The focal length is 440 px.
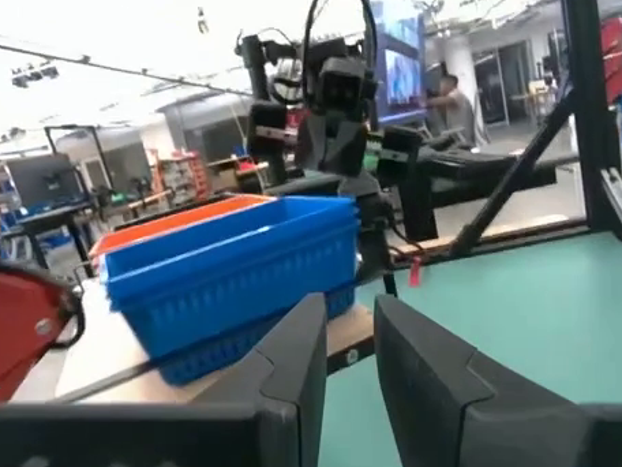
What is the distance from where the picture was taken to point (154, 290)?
0.699ft

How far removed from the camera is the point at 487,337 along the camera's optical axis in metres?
0.488

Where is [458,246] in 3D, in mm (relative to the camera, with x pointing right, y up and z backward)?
(243, -21, -727)

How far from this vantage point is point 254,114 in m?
0.480

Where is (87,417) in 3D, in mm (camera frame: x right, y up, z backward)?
(-18, -14, -34)

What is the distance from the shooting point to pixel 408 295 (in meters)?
0.642

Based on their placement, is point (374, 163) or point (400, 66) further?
point (400, 66)

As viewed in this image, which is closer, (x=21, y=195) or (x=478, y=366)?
(x=478, y=366)

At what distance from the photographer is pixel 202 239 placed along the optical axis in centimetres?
34.4

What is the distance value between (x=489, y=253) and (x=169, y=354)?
24.28 inches

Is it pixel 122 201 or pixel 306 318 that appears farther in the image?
pixel 122 201

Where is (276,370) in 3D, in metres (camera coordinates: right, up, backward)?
(-0.005, -0.021, -0.066)

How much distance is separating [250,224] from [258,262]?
126 mm

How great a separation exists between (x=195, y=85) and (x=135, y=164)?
3.567 feet

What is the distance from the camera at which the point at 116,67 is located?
15.062 ft

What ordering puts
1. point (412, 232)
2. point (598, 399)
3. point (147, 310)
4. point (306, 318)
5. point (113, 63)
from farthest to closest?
point (113, 63) → point (412, 232) → point (598, 399) → point (147, 310) → point (306, 318)

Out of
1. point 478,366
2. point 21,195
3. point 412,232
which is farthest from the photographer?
point 21,195

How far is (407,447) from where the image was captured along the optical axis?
0.081 meters

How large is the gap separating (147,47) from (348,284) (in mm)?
5027

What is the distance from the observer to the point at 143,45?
14.927 ft

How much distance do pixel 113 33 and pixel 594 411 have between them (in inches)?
207.86

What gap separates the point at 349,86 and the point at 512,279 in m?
0.352

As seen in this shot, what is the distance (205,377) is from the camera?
0.770ft
